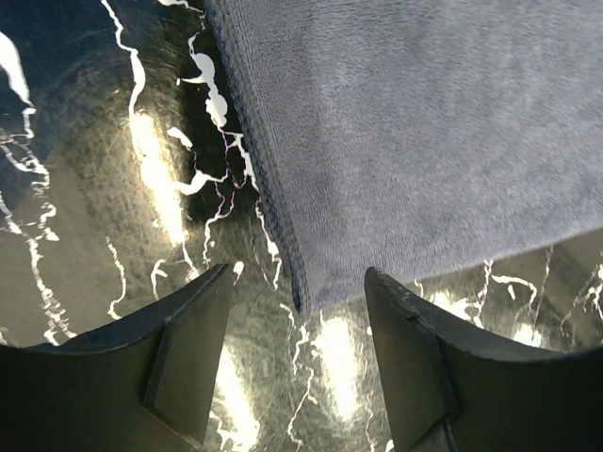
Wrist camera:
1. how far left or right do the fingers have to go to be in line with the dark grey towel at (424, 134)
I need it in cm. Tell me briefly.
About 5.4 centimeters to the right.
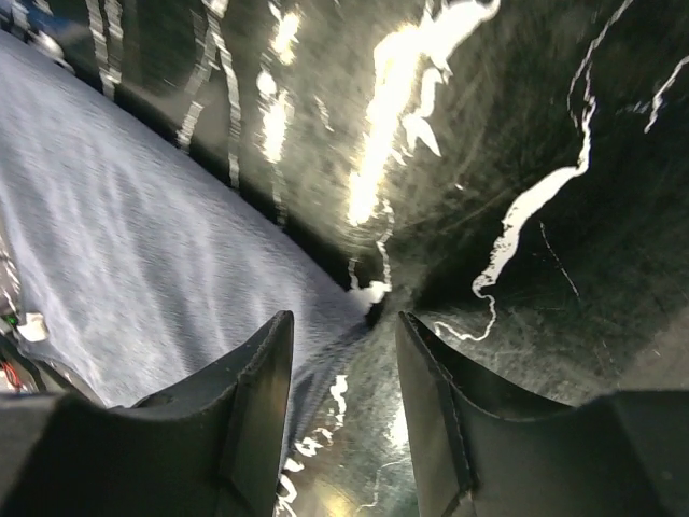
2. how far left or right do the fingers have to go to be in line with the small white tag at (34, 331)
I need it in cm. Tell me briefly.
About 29.1 centimeters to the left.
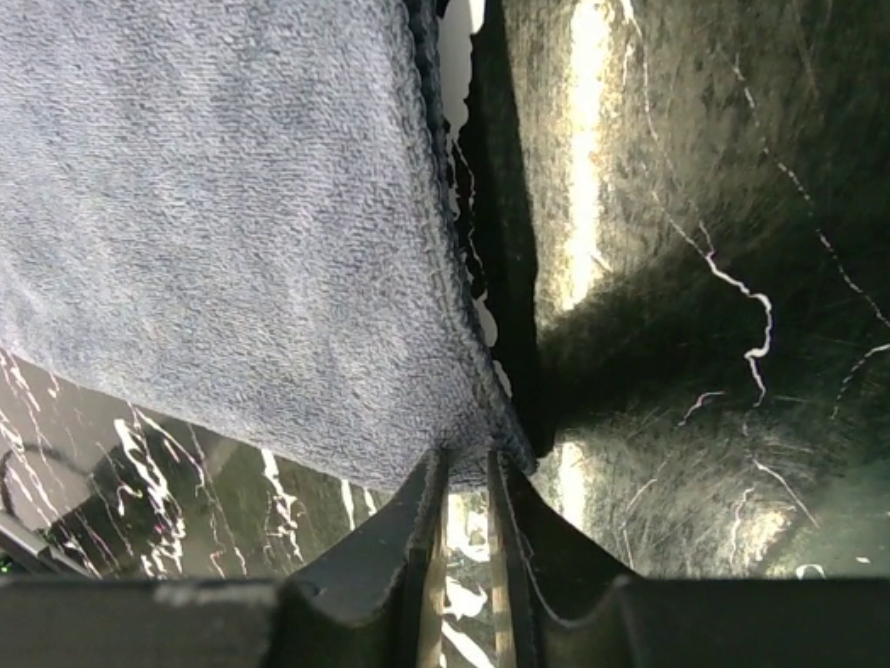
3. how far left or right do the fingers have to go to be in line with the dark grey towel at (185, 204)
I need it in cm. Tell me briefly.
About 6.6 centimeters to the left.
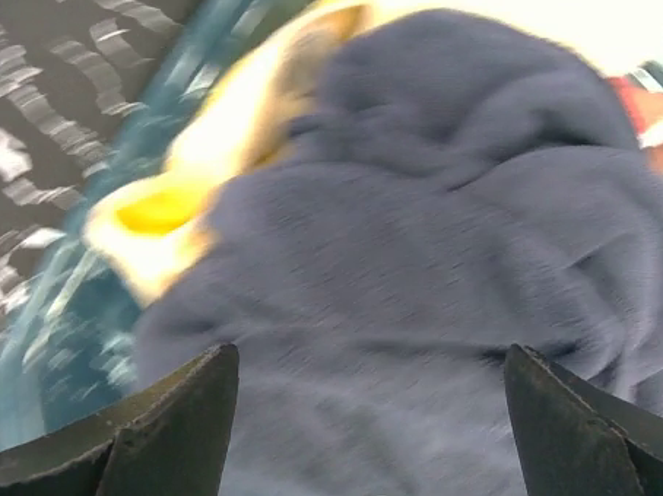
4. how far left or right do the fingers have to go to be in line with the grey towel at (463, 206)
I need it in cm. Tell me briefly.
About 2.8 centimeters to the right.
